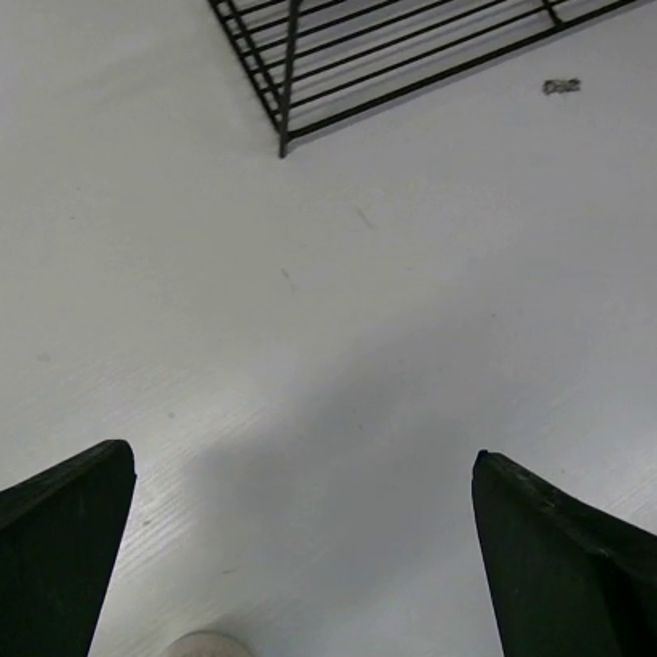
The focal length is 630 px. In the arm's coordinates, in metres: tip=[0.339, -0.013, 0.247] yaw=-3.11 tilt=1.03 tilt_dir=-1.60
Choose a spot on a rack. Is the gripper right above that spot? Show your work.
Rack: at (322, 63)
Where the gripper would land: (276, 472)
Error right in the picture ~ 0.023 m
Error up in the picture ~ 0.267 m
Picture right, in the arm's axes = (cos(yaw), sin(yaw)) = (cos(-3.11), sin(-3.11)) = (-1.000, -0.032)
Picture up, in the arm's axes = (-sin(yaw), cos(yaw)) = (0.032, -1.000)
Move = error right * picture right + error up * picture up = 0.023 * (-1.000, -0.032) + 0.267 * (0.032, -1.000) = (-0.014, -0.268) m
New position = tip + move = (0.339, -0.013) + (-0.014, -0.268) = (0.325, -0.281) m
Length of the move = sqrt((-0.014)**2 + (-0.268)**2) = 0.268 m
Lined up (within 0.02 m)? 0.268 >= 0.02, so no
